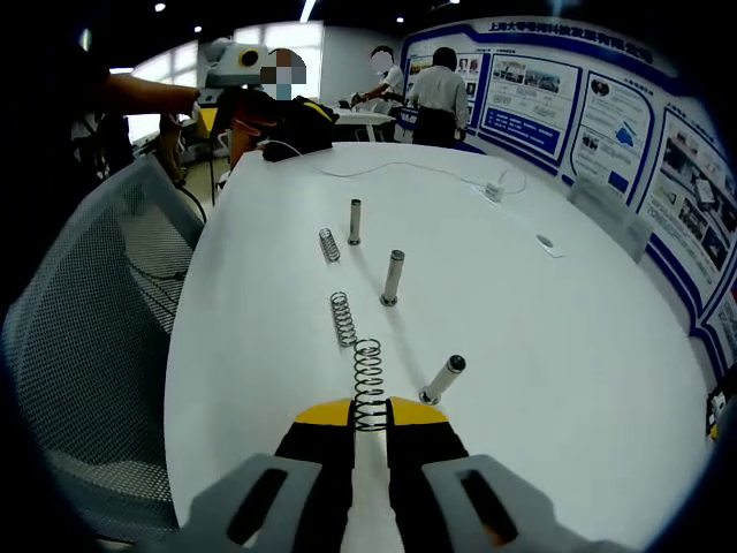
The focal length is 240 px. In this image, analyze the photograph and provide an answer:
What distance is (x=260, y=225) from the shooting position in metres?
0.323

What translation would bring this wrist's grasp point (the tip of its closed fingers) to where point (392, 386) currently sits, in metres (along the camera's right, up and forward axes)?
(0.011, -0.018, 0.051)

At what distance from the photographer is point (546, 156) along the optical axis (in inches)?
63.27

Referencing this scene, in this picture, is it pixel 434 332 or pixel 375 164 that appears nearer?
pixel 434 332

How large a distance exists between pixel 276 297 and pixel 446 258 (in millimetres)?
209

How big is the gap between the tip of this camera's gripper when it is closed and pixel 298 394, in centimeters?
7.4

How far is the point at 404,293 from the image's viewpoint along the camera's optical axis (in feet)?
0.824

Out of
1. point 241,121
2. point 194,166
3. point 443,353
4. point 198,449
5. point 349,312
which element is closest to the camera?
point 198,449

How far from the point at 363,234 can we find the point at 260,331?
7.42 inches

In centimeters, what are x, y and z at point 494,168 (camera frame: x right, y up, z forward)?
(47.4, 45.1, 78.3)

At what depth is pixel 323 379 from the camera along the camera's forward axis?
175mm

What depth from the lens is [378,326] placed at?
8.55 inches

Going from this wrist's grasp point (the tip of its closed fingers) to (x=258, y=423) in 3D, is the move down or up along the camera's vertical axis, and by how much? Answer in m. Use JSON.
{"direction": "down", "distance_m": 0.039}

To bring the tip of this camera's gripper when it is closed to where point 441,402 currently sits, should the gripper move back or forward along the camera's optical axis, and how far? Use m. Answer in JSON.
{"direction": "forward", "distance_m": 0.043}

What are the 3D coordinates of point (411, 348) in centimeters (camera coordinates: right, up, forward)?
(3.3, -5.5, 20.3)

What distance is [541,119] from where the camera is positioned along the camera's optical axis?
1467mm

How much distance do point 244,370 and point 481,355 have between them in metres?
0.208

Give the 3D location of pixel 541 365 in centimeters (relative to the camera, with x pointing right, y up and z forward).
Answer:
(17.3, -8.3, 19.5)

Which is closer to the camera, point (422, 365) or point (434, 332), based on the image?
point (422, 365)

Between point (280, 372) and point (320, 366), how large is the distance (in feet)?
0.109

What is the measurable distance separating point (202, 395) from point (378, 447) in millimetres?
143

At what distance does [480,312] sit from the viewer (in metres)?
0.241

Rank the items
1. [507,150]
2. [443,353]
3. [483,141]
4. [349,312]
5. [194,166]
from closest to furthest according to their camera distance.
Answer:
[443,353] < [349,312] < [507,150] < [483,141] < [194,166]

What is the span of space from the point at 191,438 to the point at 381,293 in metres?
0.225

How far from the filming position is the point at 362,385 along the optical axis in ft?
0.574

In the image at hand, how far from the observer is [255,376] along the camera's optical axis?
168 mm

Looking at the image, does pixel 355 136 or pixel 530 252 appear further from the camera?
pixel 355 136
